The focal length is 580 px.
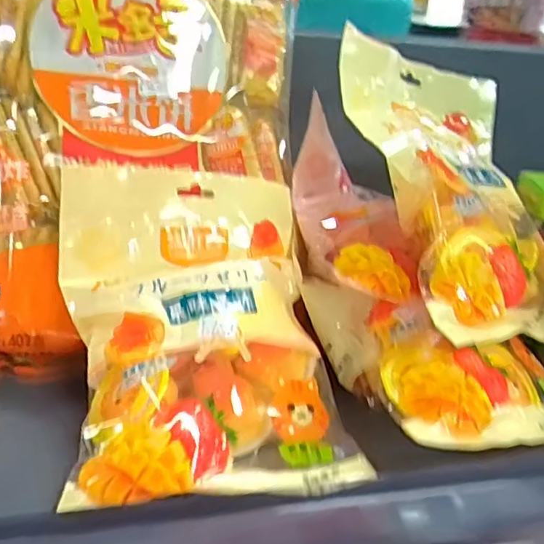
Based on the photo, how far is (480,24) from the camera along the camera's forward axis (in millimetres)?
768

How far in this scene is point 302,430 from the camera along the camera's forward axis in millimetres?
323

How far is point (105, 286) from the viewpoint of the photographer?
0.34 m

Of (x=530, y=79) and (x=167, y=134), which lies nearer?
(x=167, y=134)

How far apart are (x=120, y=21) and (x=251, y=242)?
17.1cm

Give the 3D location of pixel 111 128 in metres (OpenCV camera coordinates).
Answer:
(-0.105, -0.094, 0.379)

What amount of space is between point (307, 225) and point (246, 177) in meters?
0.06

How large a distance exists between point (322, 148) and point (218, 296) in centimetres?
16.8

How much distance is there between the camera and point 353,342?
38.0 centimetres

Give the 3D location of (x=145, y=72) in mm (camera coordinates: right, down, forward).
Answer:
(-85, -134, 389)

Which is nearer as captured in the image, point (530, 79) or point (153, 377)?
point (153, 377)

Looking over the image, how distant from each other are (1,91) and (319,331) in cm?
25.7

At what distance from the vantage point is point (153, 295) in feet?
1.08

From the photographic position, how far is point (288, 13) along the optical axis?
44.6cm

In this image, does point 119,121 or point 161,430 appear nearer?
point 161,430

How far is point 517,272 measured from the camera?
1.155 feet

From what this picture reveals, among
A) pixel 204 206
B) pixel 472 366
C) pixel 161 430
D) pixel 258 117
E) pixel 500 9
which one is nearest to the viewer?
pixel 161 430

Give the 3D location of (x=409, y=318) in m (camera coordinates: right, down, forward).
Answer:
(0.084, 0.028, 0.352)

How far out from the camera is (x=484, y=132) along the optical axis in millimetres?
467

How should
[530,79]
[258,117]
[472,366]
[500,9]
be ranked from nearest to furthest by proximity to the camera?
[472,366]
[258,117]
[500,9]
[530,79]

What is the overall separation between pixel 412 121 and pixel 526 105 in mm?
1096

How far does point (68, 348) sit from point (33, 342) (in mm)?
21

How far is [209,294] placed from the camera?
0.33 metres
